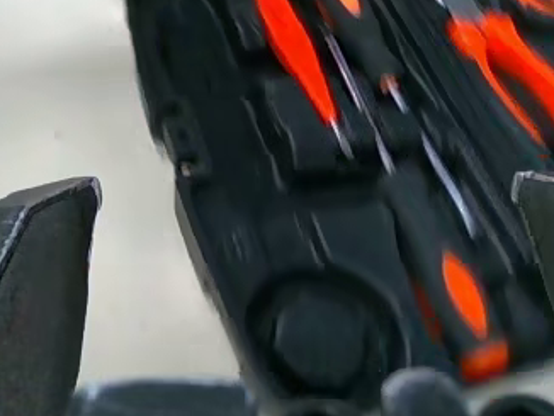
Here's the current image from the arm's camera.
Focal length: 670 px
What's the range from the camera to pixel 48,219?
About 0.079 m.
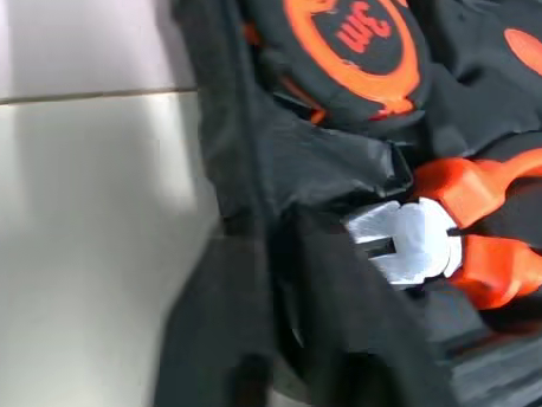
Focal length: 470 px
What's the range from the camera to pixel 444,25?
About 0.140 m.
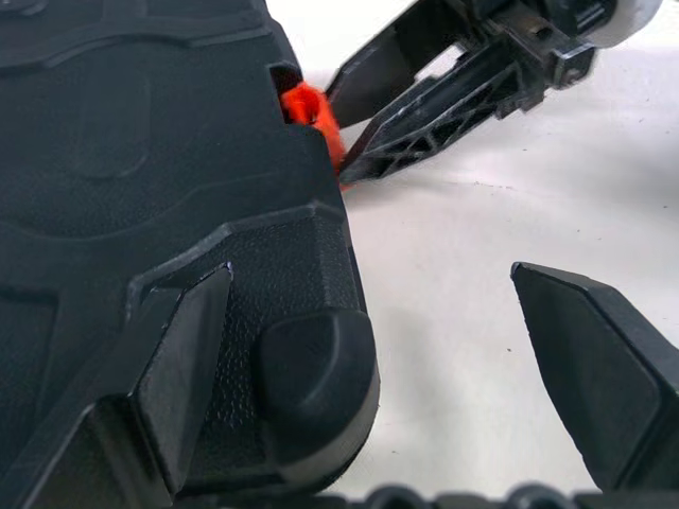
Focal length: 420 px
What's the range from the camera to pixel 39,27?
About 0.172 m.
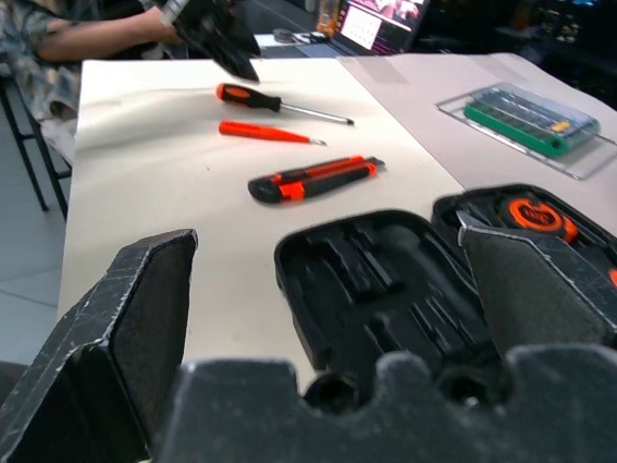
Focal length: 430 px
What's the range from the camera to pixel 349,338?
About 0.273 m.
